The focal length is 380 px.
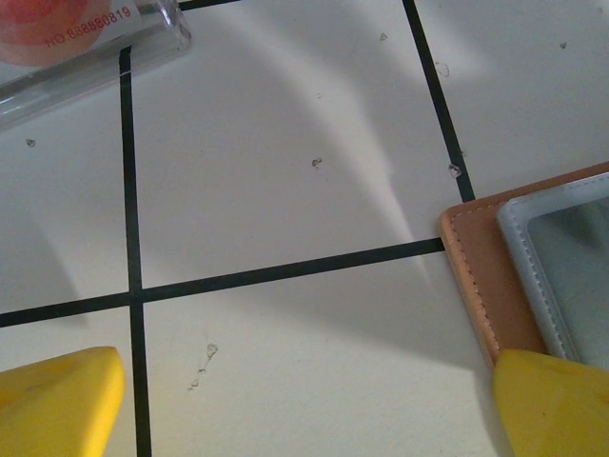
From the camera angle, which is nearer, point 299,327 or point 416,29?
point 299,327

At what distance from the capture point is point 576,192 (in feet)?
0.33

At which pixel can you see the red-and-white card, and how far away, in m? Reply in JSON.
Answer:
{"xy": [76, 29], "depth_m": 0.113}

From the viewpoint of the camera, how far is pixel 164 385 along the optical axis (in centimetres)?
10.1

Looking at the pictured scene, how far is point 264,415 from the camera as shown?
98mm

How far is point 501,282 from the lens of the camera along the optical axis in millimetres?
99

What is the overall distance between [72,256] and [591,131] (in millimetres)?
160

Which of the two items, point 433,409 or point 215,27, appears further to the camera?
point 215,27

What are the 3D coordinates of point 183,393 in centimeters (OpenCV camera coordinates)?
(-3.2, 4.4, 10.0)

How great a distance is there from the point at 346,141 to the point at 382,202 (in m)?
0.02

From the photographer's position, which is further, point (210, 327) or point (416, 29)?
point (416, 29)

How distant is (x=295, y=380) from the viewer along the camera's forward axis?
9.9cm

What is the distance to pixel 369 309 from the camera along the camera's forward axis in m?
0.10

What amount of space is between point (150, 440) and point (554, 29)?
6.85 inches

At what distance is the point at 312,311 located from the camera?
104mm

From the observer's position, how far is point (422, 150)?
11.4cm

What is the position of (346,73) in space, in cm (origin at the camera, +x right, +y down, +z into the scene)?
(1.4, -5.1, 12.2)

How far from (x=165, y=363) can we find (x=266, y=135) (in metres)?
0.07
